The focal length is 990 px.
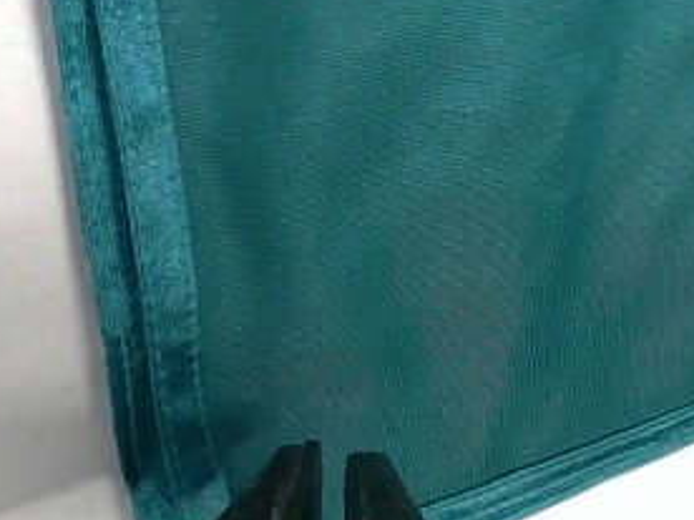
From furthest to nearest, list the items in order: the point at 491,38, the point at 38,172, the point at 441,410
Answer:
the point at 441,410 → the point at 491,38 → the point at 38,172

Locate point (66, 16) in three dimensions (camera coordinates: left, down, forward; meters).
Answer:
(0.035, -0.030, 0.127)

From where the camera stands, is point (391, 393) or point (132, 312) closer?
point (132, 312)

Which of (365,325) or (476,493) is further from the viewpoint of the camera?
(476,493)

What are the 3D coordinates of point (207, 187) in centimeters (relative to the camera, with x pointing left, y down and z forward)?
(2.0, -1.0, 14.2)

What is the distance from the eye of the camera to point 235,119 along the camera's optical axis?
140 millimetres

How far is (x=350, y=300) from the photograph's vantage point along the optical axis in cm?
15.9

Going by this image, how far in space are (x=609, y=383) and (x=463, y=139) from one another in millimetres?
65

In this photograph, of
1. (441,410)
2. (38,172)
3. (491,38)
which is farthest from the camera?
(441,410)

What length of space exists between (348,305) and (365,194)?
18 millimetres

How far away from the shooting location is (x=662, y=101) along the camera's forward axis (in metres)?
0.17

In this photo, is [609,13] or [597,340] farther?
[597,340]

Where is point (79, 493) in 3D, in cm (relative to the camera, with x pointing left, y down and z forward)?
(4.2, 3.7, 15.2)

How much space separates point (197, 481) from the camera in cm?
15.7

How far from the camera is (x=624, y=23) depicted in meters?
0.17

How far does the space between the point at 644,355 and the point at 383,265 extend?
0.220ft

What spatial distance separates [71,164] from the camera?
0.440ft

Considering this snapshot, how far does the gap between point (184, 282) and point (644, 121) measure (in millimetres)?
87

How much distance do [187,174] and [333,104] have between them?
2.4 cm

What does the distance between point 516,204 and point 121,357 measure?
0.231ft

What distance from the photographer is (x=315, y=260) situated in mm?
154

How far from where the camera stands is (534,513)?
19.9 cm

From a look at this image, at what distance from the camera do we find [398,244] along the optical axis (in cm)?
16.0
